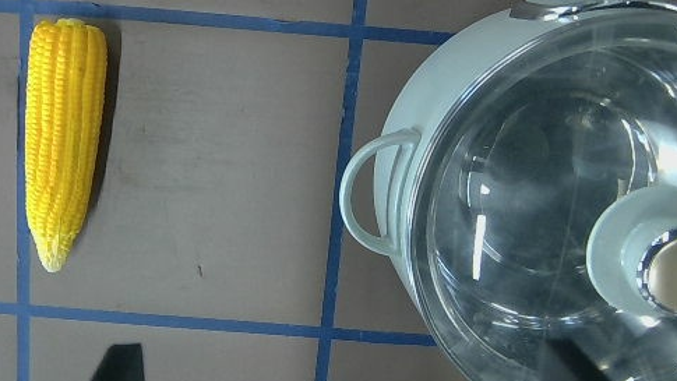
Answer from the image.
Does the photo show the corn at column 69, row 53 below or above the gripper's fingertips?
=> In the photo, the corn at column 69, row 53 is above the gripper's fingertips.
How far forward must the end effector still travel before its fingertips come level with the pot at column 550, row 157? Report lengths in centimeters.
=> 28.2 centimeters forward.
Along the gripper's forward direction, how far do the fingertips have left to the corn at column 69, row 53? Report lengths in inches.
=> 11.0 inches forward.
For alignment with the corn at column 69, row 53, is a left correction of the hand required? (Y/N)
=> Y
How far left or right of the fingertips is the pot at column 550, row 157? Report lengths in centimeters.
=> That's 16.8 centimeters right.
